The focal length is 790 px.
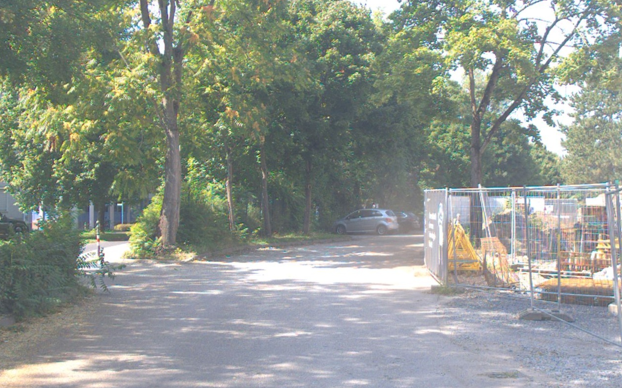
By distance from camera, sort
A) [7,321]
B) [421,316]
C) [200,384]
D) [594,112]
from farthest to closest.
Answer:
1. [594,112]
2. [421,316]
3. [7,321]
4. [200,384]

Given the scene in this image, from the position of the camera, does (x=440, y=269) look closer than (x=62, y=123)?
Yes

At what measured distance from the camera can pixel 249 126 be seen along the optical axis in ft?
74.7

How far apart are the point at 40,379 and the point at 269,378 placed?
2116 millimetres

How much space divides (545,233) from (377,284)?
14700 millimetres

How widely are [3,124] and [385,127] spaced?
17.6 meters

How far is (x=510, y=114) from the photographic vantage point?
23.1 metres

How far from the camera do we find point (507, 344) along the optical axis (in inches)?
396

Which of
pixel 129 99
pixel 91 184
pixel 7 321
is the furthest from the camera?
pixel 91 184

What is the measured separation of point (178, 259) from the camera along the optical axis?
22094 millimetres

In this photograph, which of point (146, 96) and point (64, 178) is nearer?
point (146, 96)

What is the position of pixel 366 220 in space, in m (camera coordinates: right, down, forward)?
(3.47, 1.61, 49.52)

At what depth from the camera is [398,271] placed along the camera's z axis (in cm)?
2000

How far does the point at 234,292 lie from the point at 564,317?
6.20 metres

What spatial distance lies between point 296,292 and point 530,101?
1479 cm

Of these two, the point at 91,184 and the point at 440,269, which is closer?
the point at 440,269

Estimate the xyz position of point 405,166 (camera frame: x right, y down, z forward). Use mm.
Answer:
(6534, -1812, 54774)

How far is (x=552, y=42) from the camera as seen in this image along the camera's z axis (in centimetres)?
2388

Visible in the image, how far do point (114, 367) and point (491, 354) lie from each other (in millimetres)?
4323

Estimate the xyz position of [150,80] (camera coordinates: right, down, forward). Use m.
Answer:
(-4.85, -3.27, 24.07)

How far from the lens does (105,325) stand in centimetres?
1068

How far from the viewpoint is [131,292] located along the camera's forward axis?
14.8 meters

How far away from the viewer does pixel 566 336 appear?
1070 centimetres
